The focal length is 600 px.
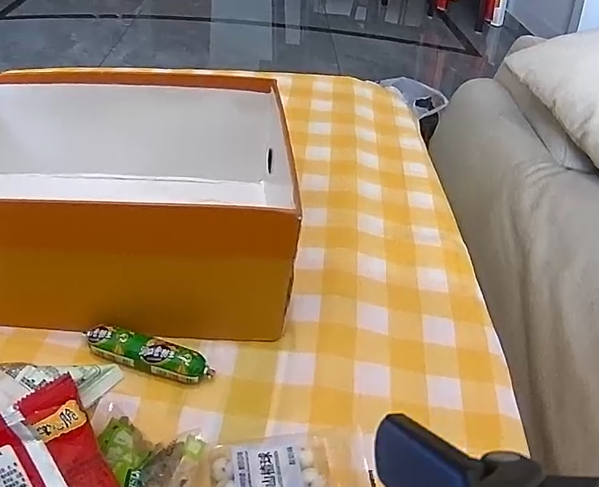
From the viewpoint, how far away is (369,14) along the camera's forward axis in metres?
2.578

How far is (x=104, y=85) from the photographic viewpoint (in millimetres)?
500

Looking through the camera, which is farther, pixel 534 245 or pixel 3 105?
pixel 534 245

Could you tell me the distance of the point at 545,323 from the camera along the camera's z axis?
60.2 cm

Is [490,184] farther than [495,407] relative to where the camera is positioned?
Yes

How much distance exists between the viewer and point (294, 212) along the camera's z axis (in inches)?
14.21

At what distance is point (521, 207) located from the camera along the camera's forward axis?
28.43 inches

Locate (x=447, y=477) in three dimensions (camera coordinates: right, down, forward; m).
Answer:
(0.028, 0.041, 0.100)

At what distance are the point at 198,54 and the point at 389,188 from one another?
4.985 ft

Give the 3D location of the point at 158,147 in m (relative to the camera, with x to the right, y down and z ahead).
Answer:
(-0.130, -0.090, 0.543)

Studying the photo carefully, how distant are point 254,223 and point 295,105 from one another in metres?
0.405

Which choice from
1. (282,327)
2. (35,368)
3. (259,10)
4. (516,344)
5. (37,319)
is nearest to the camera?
(35,368)

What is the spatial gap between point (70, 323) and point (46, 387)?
117 millimetres

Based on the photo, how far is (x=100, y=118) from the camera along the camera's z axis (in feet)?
1.699

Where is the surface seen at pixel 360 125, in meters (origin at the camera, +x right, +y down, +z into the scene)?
(0.076, -0.141, 0.712)

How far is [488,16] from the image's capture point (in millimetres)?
2636

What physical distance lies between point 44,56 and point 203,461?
1.863m

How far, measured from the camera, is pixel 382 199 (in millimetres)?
594

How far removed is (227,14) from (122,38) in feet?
1.685

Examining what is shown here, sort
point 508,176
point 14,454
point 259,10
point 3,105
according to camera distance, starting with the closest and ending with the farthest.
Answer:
point 14,454 < point 3,105 < point 508,176 < point 259,10

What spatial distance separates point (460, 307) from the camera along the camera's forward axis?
1.589ft

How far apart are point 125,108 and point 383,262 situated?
0.870 feet
